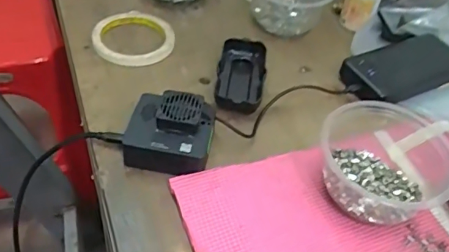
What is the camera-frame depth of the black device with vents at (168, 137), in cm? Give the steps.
Opposite edges: (124, 132), (213, 132)
True size parallel to the image plane ≈ 8.5 cm
Apparent size = 213 − 124 = 89 px
Focal length ≈ 460 px
Depth = focal length × true size / apparent size = 460 × 8.5 / 89 = 43.9 cm
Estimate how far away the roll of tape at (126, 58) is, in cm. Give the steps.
Opposite edges: (91, 38), (175, 38)
True size parallel to the image plane ≈ 10.2 cm
Apparent size = 175 − 91 = 84 px
Depth = focal length × true size / apparent size = 460 × 10.2 / 84 = 55.9 cm
